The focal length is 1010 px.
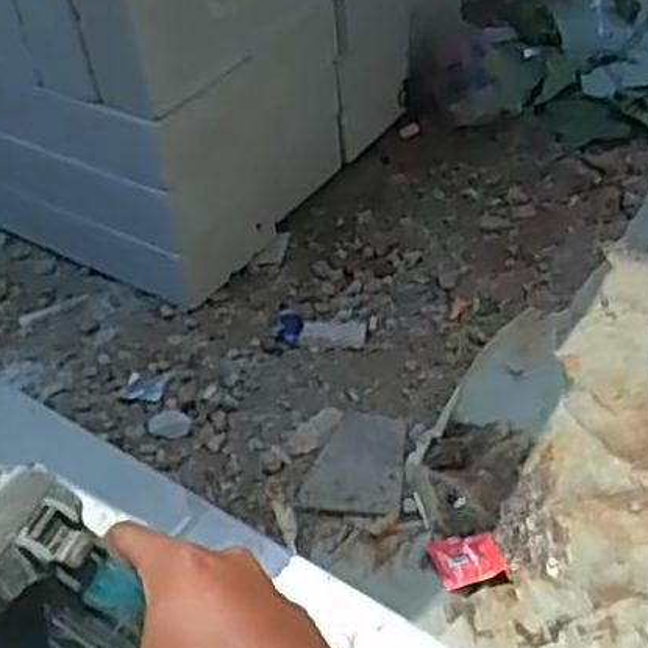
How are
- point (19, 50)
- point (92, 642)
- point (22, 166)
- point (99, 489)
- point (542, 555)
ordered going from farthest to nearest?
1. point (22, 166)
2. point (19, 50)
3. point (542, 555)
4. point (99, 489)
5. point (92, 642)

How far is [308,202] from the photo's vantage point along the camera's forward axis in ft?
5.077

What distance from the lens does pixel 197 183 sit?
1.304 meters

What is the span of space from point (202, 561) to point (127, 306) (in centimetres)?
105.1

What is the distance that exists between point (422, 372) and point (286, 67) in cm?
45.2

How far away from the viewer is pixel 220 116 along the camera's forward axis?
1291 mm

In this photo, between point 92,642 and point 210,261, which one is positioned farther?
point 210,261

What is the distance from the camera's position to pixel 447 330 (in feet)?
4.377

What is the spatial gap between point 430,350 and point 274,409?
219mm

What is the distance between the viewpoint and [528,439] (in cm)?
118.9

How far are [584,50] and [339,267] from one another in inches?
26.41

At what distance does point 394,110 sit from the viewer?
1.633 metres

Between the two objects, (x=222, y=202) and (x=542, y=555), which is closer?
(x=542, y=555)

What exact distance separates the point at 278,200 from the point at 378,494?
1.683ft

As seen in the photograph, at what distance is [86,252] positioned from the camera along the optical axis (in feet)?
4.875

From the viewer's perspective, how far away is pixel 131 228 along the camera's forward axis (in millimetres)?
1363

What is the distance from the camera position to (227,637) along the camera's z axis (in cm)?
37.4

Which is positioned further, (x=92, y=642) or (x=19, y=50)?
(x=19, y=50)

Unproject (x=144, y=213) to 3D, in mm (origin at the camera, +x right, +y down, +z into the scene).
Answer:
(-233, -144, 1322)

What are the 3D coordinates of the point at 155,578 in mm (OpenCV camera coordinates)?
(-66, 100, 400)

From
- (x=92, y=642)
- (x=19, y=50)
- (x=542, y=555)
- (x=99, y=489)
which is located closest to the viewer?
(x=92, y=642)

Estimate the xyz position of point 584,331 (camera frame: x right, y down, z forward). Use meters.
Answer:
(0.341, 0.010, 1.305)

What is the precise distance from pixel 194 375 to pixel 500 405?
0.391 metres
